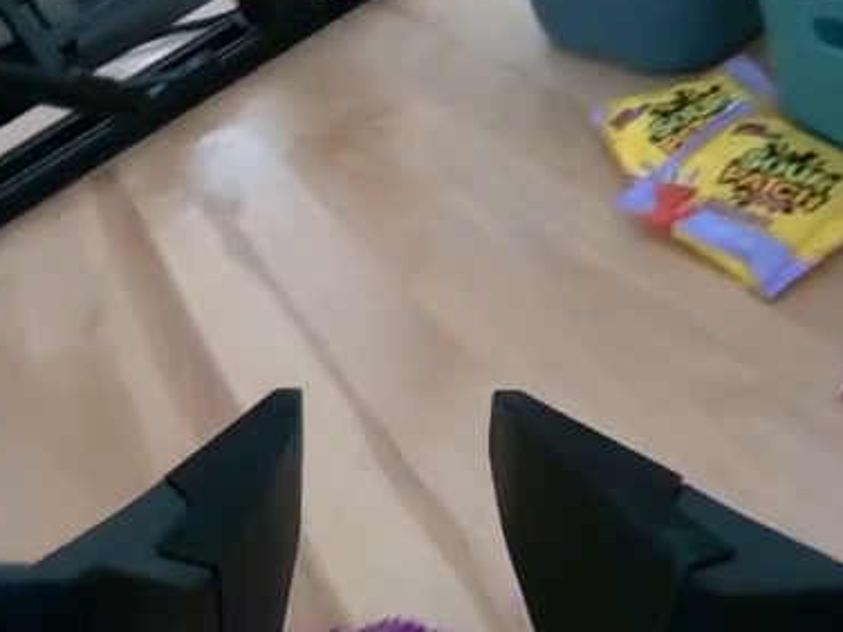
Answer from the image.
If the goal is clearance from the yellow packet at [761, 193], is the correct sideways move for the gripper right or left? left
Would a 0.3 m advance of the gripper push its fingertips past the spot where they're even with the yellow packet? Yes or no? yes
